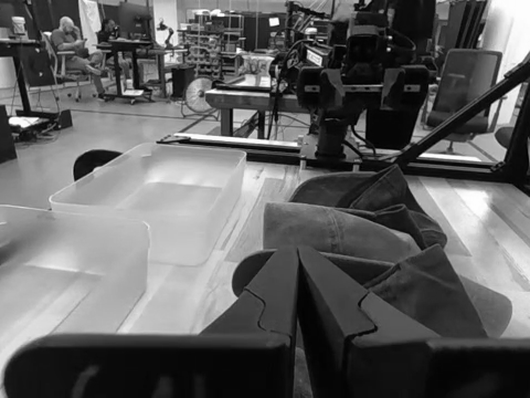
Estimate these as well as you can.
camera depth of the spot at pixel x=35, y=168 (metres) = 2.919
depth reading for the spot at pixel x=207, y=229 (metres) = 0.380
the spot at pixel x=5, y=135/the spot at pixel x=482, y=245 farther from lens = spot at pixel x=5, y=135
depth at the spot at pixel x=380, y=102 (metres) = 0.551
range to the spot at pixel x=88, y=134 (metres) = 3.886
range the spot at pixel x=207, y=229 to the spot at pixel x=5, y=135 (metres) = 3.430
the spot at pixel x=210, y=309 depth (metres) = 0.343
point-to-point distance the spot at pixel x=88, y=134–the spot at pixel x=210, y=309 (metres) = 4.082
